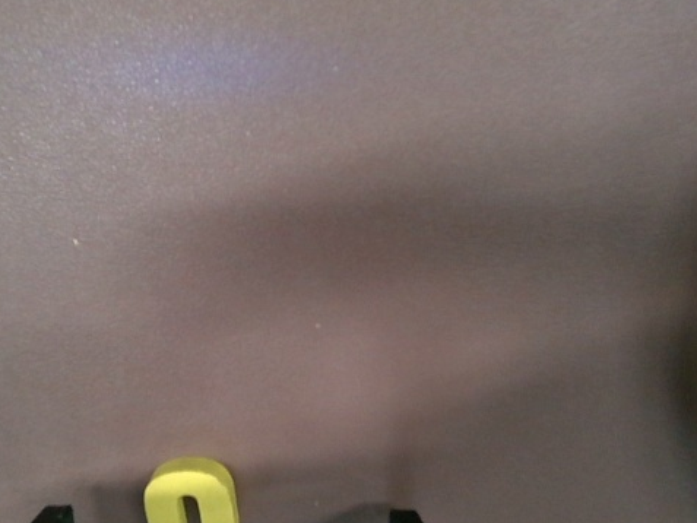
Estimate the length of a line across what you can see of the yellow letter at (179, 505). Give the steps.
Actual size ≈ 2.4 cm
Opposite edges: (145, 507), (235, 502)
Size in the image = √((235 − 145)² + (507 − 502)²) = 90 px
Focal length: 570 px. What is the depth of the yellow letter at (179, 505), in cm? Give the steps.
Depth = focal length × actual size ÷ size in the image = 570 × 2.4 ÷ 90 = 15.2 cm
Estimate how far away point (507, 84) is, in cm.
12.4
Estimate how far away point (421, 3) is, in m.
0.121
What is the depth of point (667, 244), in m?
0.131
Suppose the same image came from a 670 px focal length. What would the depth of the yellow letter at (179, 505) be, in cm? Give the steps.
Depth = focal length × actual size ÷ size in the image = 670 × 2.4 ÷ 90 = 17.9 cm
